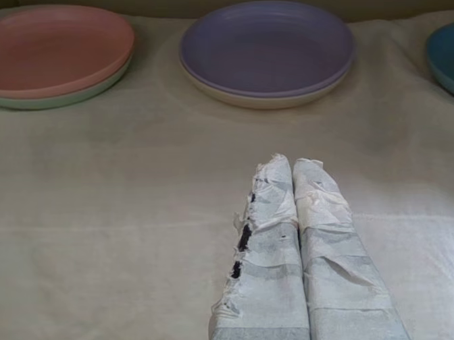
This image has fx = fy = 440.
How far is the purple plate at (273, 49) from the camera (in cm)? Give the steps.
Physical span ≈ 18.7 cm
Edges: (180, 49), (355, 49)
Span in pixels = 355 - 180 = 175 px
Depth = focal length · physical span / span in pixels = 440 · 18.7 / 175 = 47.0 cm
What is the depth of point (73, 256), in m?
0.39
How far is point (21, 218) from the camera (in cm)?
38.8
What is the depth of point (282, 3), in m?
0.53
